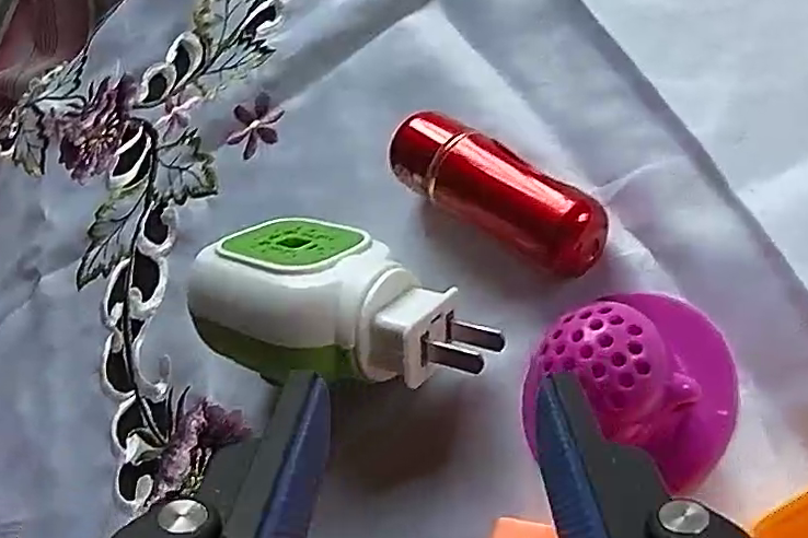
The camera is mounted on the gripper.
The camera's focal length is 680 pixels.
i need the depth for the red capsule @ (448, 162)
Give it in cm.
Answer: That's 19.3 centimetres.
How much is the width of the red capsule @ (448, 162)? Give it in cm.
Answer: Best guess: 2.3 centimetres.
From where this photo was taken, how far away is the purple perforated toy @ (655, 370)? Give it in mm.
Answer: The depth is 129 millimetres.
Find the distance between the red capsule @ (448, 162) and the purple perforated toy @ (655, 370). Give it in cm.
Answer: Somewhere around 8.9 centimetres.
